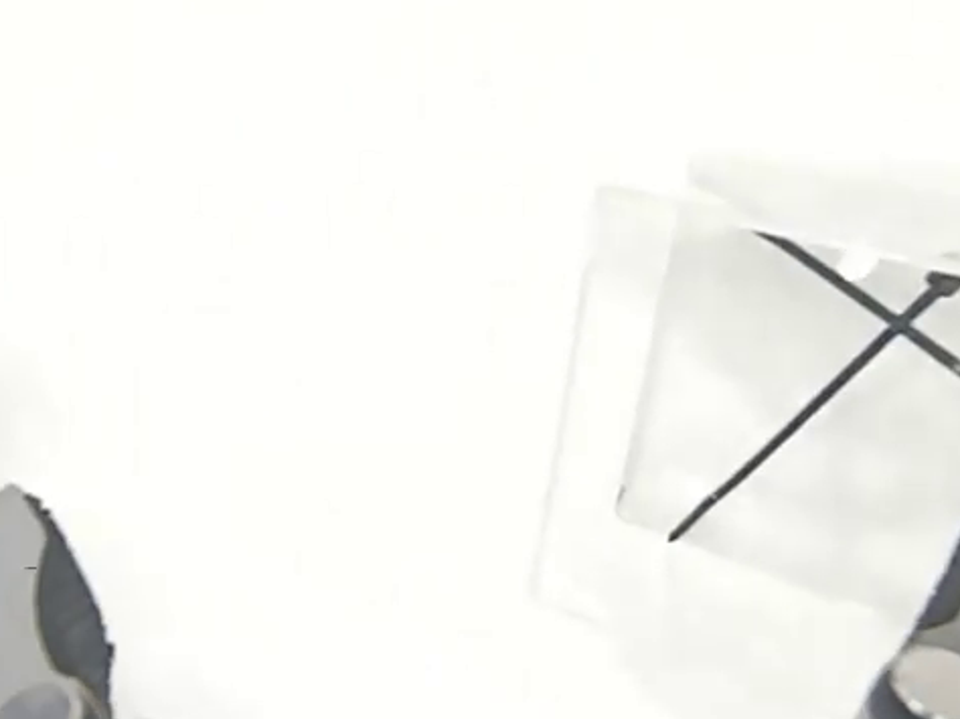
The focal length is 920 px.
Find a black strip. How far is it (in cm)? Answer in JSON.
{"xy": [944, 282], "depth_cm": 17.3}
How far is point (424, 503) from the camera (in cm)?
26.2
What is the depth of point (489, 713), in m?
0.28
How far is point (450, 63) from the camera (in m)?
0.21
